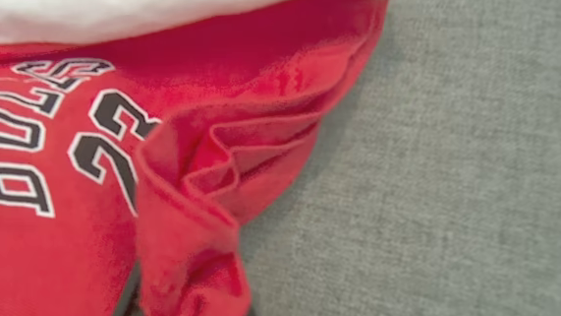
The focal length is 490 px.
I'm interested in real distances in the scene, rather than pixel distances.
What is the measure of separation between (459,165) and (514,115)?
0.81 inches

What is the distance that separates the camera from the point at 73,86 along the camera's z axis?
11.7 cm

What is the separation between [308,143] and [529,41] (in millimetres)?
72

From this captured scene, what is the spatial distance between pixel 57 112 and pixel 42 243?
0.03 meters

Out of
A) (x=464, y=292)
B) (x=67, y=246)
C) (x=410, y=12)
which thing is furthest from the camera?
(x=410, y=12)

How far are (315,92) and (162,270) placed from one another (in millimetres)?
61

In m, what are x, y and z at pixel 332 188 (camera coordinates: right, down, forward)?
(0.013, 0.008, 0.134)

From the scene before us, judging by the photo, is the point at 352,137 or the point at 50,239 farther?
the point at 352,137

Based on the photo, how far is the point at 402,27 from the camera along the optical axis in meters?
0.16

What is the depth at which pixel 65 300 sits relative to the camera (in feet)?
0.32

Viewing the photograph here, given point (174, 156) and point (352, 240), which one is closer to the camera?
point (174, 156)

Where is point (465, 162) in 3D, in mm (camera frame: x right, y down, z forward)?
(45, 2, 137)

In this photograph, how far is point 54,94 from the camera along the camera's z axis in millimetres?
114

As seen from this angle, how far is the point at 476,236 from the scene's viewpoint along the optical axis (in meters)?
0.13

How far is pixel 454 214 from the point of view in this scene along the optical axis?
0.429 feet

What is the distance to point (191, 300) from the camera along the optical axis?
3.25 inches

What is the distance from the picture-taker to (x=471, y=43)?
15.3 cm

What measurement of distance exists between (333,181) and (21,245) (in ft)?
0.26

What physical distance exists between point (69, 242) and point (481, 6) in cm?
13.3

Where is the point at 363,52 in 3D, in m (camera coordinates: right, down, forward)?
(0.019, -0.026, 0.133)

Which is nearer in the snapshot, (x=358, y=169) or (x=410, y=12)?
(x=358, y=169)

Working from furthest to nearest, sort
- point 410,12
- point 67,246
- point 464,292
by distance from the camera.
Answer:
1. point 410,12
2. point 464,292
3. point 67,246

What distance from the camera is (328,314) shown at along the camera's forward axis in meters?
0.12
